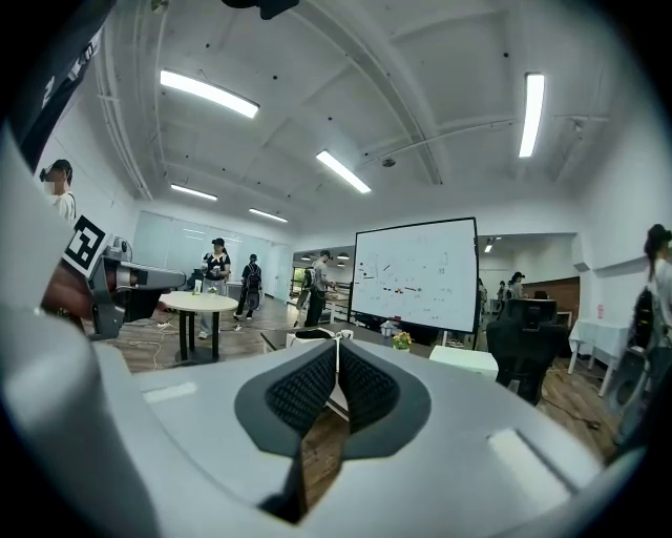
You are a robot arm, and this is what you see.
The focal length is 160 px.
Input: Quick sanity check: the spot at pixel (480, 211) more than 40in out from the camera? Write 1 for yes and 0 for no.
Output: 1
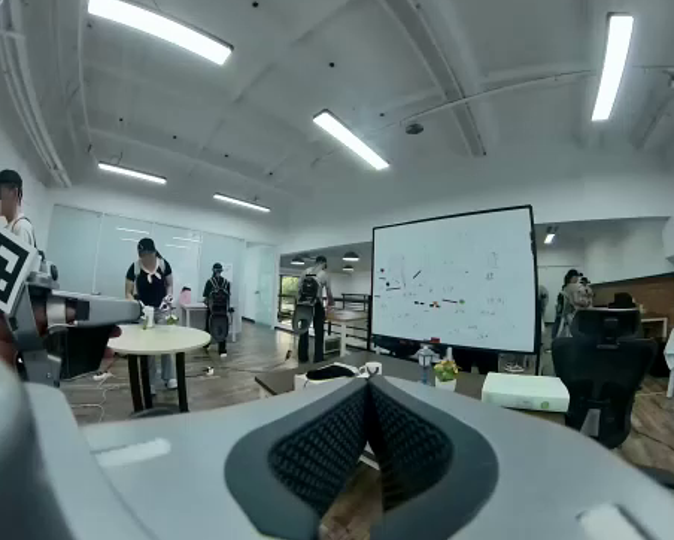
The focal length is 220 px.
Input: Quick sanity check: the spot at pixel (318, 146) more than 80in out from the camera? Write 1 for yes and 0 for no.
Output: 1
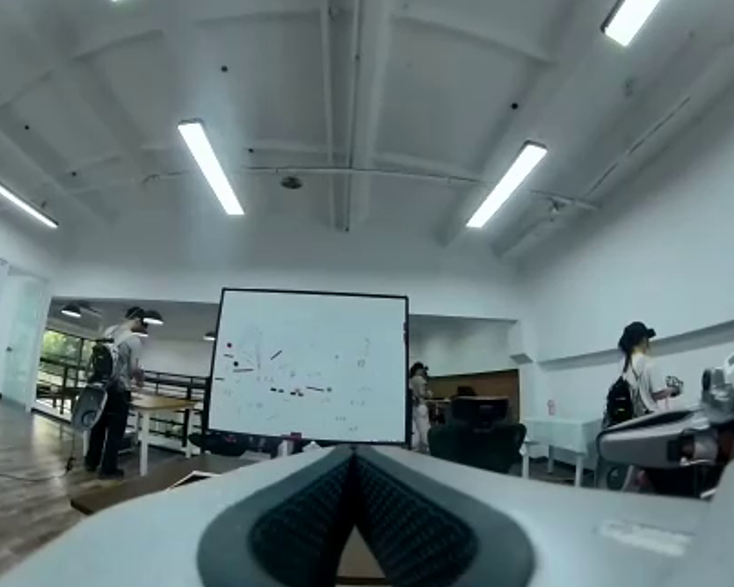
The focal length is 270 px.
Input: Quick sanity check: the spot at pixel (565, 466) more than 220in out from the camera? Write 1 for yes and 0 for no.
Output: 0
